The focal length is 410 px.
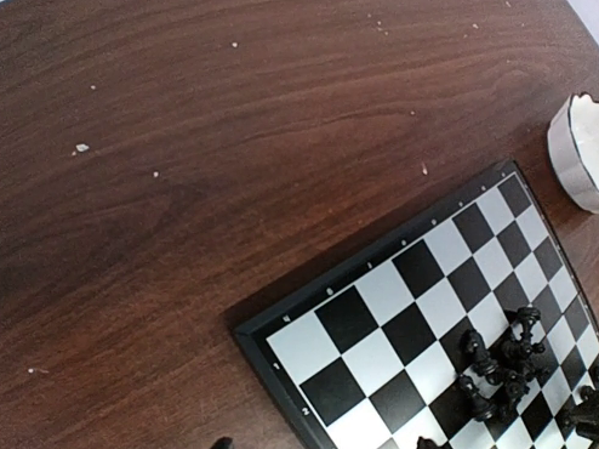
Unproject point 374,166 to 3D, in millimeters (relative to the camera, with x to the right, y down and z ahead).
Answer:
(55, -43, 298)

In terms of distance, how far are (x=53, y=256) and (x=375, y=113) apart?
0.25 m

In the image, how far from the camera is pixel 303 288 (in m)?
0.24

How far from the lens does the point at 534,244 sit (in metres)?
0.30

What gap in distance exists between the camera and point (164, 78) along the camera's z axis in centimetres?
27.0

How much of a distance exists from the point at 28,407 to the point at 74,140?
16.9cm

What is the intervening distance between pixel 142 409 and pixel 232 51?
0.837 feet

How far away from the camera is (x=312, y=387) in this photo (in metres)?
0.22

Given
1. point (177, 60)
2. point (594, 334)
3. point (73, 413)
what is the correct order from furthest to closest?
point (594, 334), point (177, 60), point (73, 413)

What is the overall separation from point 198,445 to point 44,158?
0.20 metres

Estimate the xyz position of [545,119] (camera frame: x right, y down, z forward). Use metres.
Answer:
(0.269, -0.120, 0.386)

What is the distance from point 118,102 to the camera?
256 mm

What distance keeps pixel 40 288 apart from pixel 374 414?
21.7 centimetres

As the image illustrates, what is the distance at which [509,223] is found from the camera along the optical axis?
0.30 metres

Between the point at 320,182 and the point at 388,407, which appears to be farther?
the point at 320,182

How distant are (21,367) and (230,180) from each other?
0.582 feet

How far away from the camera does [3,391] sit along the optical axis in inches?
7.29

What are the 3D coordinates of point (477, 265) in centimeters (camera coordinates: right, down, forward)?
(13.1, 2.9, 28.1)

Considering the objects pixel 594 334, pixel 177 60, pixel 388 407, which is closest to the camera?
pixel 388 407

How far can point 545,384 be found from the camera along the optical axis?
0.27 metres

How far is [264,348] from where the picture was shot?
22.3 centimetres

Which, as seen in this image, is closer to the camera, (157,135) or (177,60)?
(157,135)

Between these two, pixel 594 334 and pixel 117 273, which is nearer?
pixel 117 273
